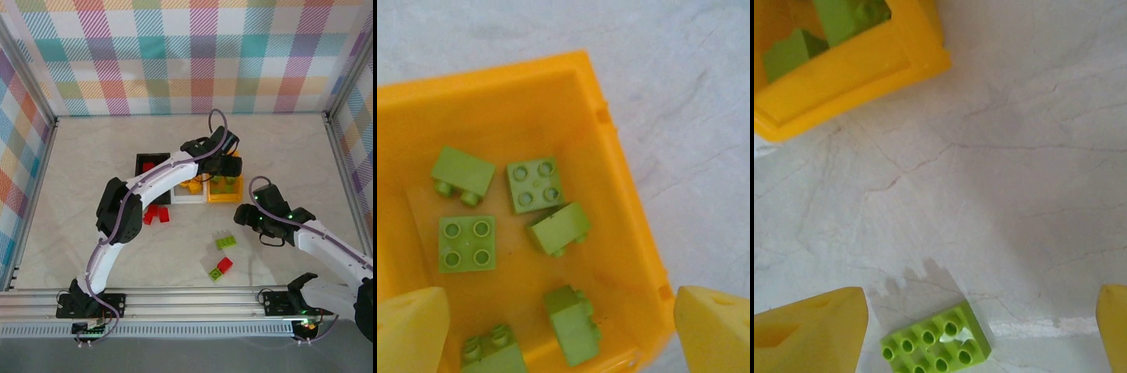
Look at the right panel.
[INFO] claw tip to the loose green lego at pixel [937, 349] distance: 0.10 meters
